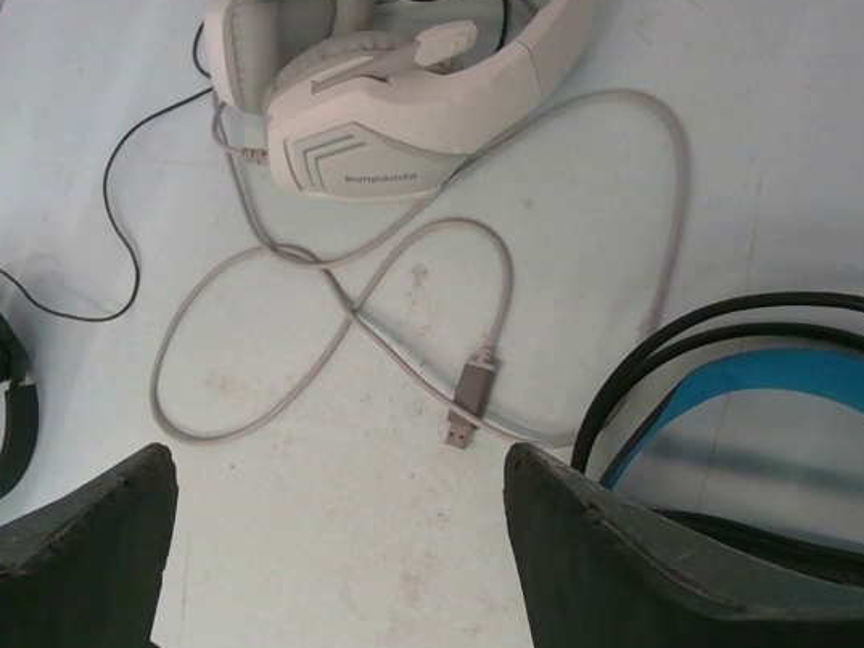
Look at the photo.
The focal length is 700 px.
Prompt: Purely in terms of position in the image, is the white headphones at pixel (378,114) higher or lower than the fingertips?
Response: higher

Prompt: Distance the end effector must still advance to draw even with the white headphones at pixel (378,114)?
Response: 23.4 centimetres

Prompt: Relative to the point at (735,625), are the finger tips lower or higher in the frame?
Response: higher

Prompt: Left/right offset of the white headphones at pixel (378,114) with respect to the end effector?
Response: right: 2.0 centimetres

